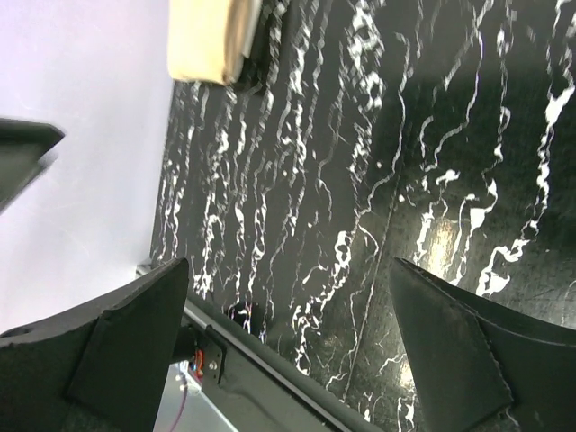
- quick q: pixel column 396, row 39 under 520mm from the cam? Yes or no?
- yes
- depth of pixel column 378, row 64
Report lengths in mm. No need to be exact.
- 410mm
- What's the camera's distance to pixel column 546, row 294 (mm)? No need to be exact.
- 288mm
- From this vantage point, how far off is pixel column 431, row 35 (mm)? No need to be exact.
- 365mm
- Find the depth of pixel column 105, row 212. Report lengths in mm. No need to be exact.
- 795mm
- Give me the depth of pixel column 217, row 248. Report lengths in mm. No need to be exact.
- 631mm
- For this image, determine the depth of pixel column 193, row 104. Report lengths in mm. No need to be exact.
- 710mm
